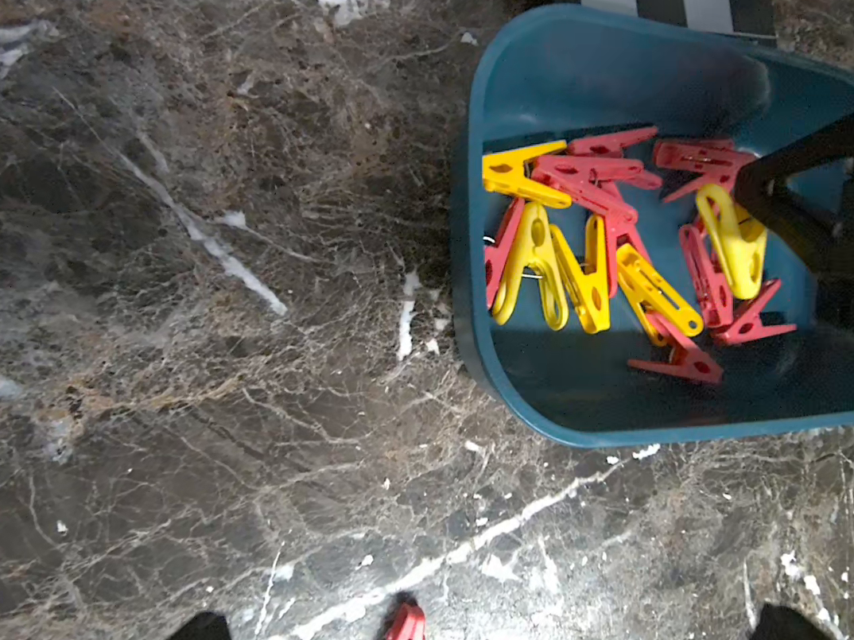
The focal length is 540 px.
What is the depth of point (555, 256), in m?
0.263
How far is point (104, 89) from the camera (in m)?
0.213
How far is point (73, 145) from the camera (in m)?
0.208
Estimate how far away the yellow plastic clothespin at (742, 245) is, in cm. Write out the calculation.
True span: about 5.1 cm
Edge pixels: (718, 184), (760, 291)
Span in pixels = sqrt((760 - 718)^2 + (291 - 184)^2) = 115 px
Distance from the camera = focal length * true span / span in pixels = 540 * 5.1 / 115 = 23.9 cm
